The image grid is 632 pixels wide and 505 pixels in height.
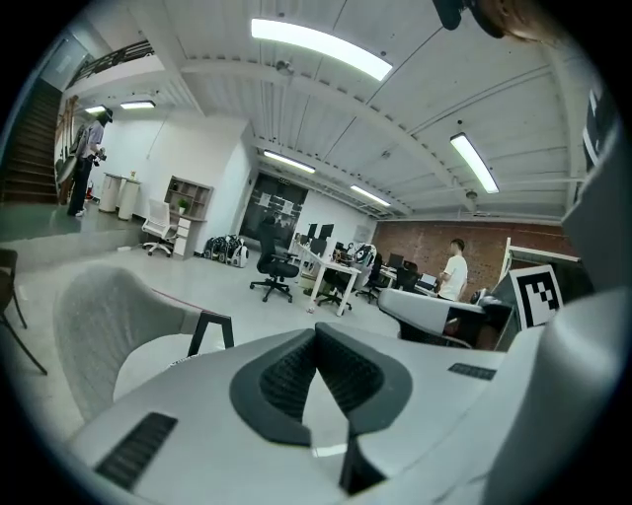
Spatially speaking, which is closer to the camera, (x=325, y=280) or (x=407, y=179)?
(x=325, y=280)

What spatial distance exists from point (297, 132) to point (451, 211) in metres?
4.038

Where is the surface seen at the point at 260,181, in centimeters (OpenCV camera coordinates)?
(-175.6, -222.6, 443.4)

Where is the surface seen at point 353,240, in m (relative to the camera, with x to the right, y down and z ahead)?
(1.357, -0.358, 5.126)

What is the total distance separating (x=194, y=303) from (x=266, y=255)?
1.017m

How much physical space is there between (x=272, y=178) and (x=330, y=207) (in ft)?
7.094

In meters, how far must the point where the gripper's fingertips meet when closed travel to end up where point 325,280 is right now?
2.283

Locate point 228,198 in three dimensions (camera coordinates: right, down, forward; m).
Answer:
(-1.868, -1.128, 2.895)

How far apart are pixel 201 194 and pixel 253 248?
8.370 ft

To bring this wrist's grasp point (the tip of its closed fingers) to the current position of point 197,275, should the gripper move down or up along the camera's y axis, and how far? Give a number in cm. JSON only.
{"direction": "down", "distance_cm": 30.0}

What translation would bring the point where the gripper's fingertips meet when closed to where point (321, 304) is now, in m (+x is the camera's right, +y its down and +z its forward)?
(0.106, 0.828, 2.228)

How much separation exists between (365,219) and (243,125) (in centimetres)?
457.4

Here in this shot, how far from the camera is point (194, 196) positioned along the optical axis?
2.060 meters

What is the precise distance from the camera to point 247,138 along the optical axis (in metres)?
2.528

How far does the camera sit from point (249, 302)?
1677 millimetres

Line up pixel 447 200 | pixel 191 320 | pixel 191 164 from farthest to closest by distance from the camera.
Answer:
pixel 447 200
pixel 191 164
pixel 191 320

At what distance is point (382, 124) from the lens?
154.6 cm

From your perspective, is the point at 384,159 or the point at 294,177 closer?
the point at 384,159

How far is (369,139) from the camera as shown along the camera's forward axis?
6.853ft

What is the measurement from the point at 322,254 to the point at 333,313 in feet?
2.994

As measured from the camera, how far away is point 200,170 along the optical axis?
6.790ft

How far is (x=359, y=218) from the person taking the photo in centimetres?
511.3

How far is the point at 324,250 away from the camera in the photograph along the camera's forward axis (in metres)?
2.055

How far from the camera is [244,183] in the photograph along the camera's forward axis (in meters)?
3.514

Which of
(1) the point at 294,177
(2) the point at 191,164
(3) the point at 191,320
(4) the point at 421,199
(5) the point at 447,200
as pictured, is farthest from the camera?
(1) the point at 294,177

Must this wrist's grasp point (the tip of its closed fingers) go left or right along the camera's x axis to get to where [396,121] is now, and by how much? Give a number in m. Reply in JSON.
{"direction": "right", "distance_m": 1.108}
